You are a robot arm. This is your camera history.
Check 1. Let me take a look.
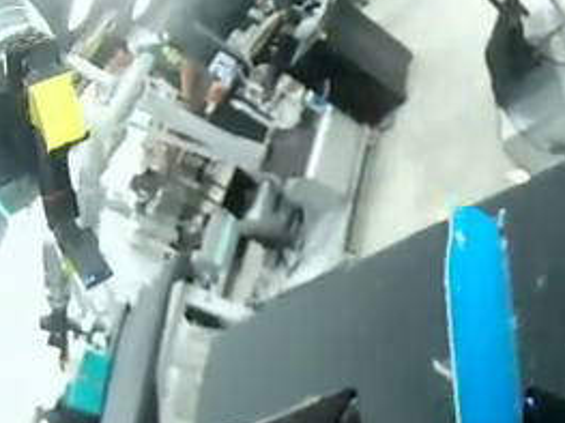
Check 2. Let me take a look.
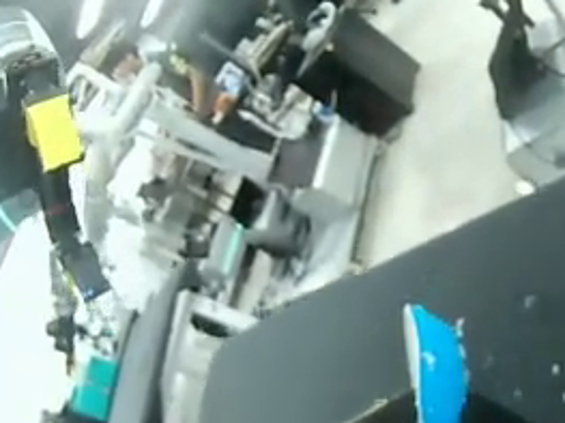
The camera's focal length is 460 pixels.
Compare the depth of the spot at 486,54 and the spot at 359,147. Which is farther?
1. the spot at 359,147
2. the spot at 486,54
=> 1. the spot at 359,147
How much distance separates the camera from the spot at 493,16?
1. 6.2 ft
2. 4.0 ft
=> 1. 6.2 ft
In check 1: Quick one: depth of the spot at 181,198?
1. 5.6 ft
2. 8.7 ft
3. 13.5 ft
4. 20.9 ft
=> 3. 13.5 ft
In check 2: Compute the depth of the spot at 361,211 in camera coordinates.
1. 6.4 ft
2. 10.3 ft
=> 1. 6.4 ft
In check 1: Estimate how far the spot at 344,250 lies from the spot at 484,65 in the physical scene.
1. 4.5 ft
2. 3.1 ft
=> 2. 3.1 ft
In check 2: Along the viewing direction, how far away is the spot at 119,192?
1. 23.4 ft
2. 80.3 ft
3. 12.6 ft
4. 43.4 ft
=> 3. 12.6 ft
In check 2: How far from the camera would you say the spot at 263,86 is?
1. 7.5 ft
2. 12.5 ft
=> 1. 7.5 ft
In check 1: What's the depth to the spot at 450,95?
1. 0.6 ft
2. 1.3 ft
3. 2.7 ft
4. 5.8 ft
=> 4. 5.8 ft
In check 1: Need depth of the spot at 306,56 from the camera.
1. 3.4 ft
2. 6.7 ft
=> 2. 6.7 ft
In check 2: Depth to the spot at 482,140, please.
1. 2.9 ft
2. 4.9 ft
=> 2. 4.9 ft
